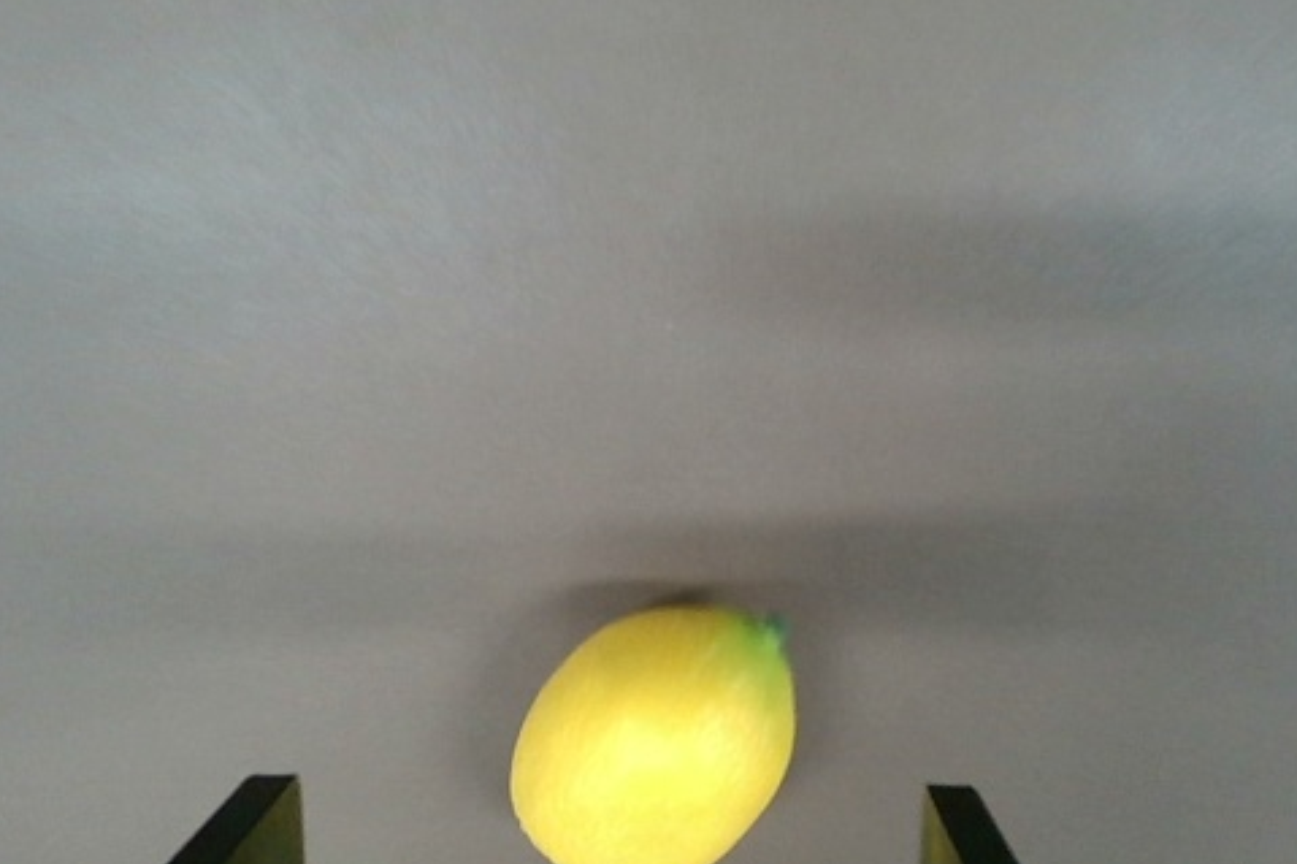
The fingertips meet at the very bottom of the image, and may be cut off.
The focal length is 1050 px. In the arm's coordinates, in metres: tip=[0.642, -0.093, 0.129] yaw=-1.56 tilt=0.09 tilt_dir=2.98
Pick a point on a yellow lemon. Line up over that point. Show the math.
Yellow lemon: pixel (656, 740)
Where the gripper would land: (640, 647)
Error right in the image ≈ 0.004 m
Error up in the image ≈ -0.016 m
Image right, in the arm's axes = (cos(yaw), sin(yaw)) = (cos(-1.56), sin(-1.56)) = (0.011, -1.000)
Image up, in the arm's axes = (-sin(yaw), cos(yaw)) = (1.000, 0.011)
Move = error right * image right + error up * image up = 0.004 * (0.011, -1.000) + (-0.016) * (1.000, 0.011) = (-0.016, -0.004) m
Goal = tip + move = (0.642, -0.093) + (-0.016, -0.004) = (0.626, -0.097) m
Distance to move = sqrt((-0.016)^2 + (-0.004)^2) = 0.016 m
Lined up before moving (within 0.02 m)? 0.016 < 0.02, so yes
